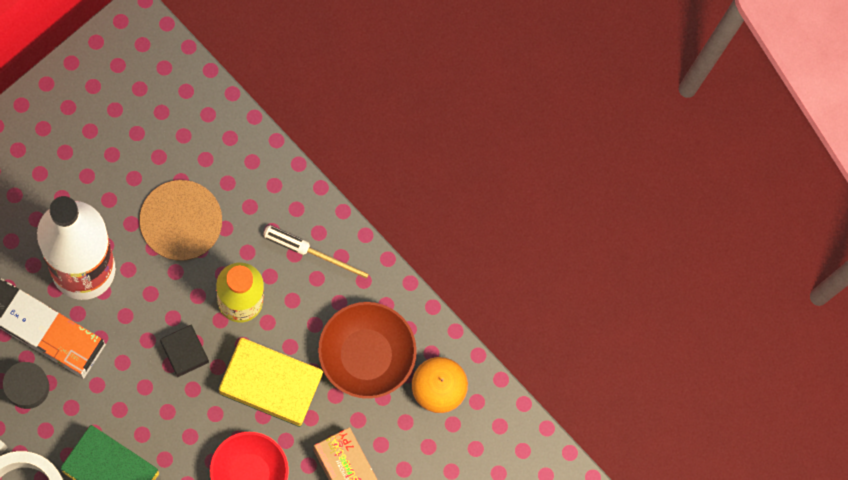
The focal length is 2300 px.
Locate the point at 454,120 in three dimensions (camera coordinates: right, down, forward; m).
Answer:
(0.047, -0.184, 3.531)

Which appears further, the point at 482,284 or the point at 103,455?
the point at 482,284

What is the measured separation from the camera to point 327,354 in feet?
8.926

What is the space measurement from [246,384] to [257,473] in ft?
0.349

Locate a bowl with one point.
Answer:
(367, 350)

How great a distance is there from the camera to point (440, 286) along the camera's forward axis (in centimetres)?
347.2

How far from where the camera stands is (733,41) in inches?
141.48

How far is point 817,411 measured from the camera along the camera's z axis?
3.473m

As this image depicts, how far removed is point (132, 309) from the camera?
2.734 metres

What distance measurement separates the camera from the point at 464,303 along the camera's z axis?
3469mm

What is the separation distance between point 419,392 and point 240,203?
0.321 m

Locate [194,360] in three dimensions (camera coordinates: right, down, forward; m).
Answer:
(-0.270, 0.142, 2.703)

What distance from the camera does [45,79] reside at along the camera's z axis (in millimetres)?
2789

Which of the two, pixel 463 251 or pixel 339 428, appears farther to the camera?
pixel 463 251

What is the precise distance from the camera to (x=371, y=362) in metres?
2.738

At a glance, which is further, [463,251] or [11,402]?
[463,251]

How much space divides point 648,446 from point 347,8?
2.679ft

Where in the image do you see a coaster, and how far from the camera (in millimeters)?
(181, 220), 2759 millimeters

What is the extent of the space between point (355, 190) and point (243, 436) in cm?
87.4
